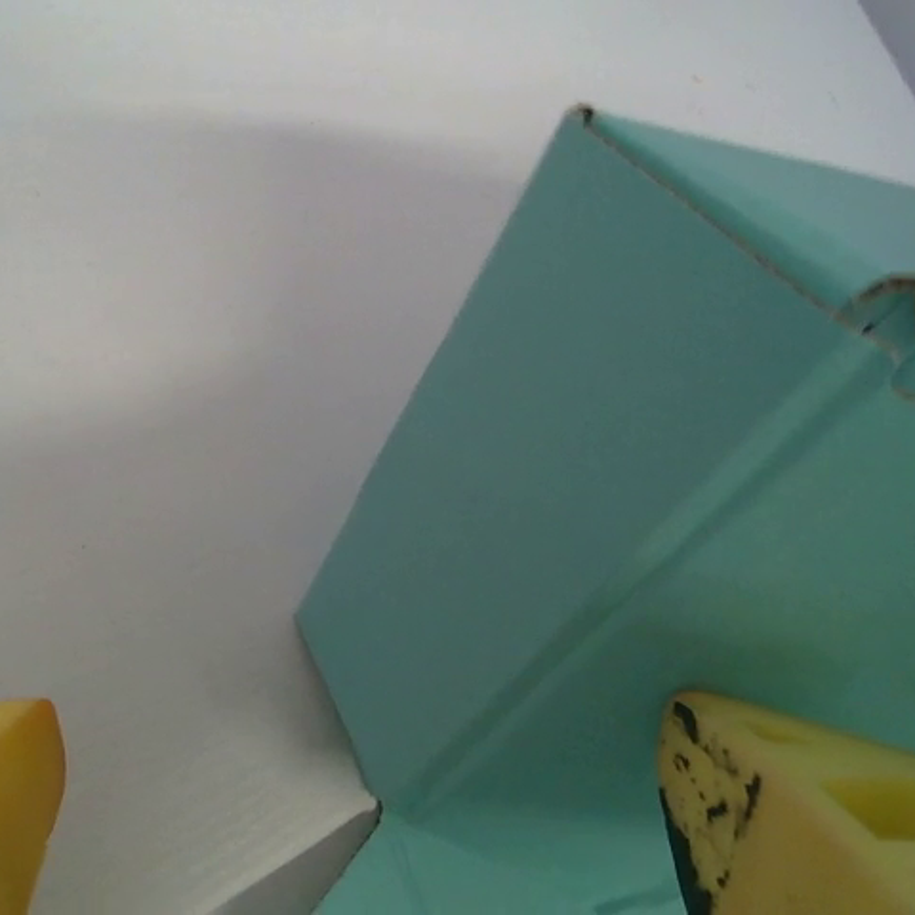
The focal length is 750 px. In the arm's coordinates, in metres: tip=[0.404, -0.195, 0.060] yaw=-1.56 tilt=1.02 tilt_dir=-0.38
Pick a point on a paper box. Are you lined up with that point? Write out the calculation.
Paper box: pixel (605, 496)
Spot straight below the gripper: (222, 757)
Gap right in the picture ≈ 0.006 m
Gap up in the picture ≈ 0.020 m
Picture right, in the arm's axes = (cos(yaw), sin(yaw)) = (cos(-1.56), sin(-1.56)) = (0.011, -1.000)
Picture up, in the arm's axes = (-sin(yaw), cos(yaw)) = (1.000, 0.011)
Move = gap right · picture right + gap up · picture up = 0.006 · (0.011, -1.000) + 0.020 · (1.000, 0.011) = (0.020, -0.006) m
New position = tip + move = (0.404, -0.195) + (0.020, -0.006) = (0.424, -0.201) m
Length of the move = √(0.020² + (-0.006)²) = 0.021 m
Lined up (within 0.02 m)? 0.021 ≥ 0.02, so no
